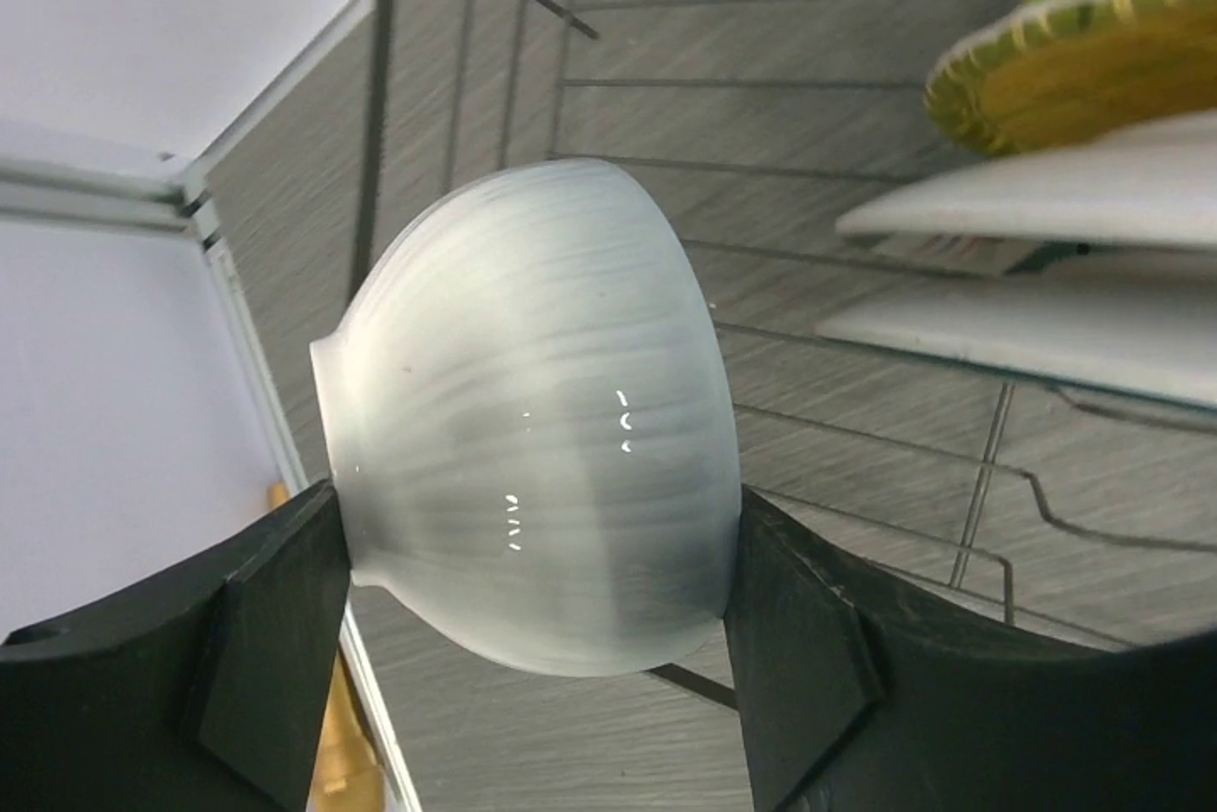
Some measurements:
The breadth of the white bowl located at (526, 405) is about 70 millimetres.
